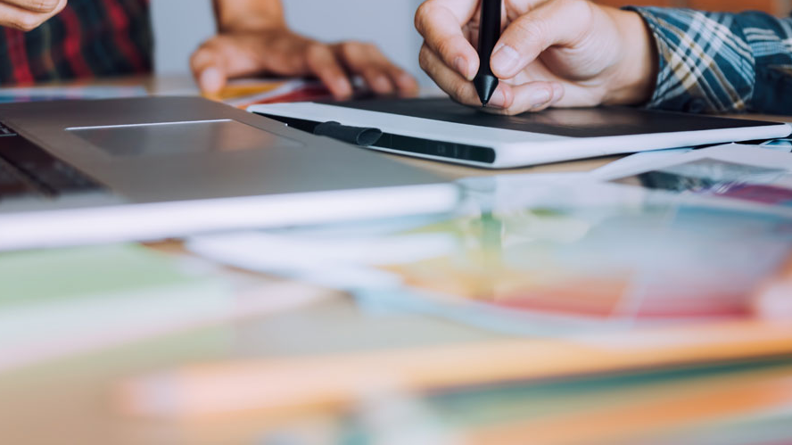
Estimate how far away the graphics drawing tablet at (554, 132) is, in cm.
60.1
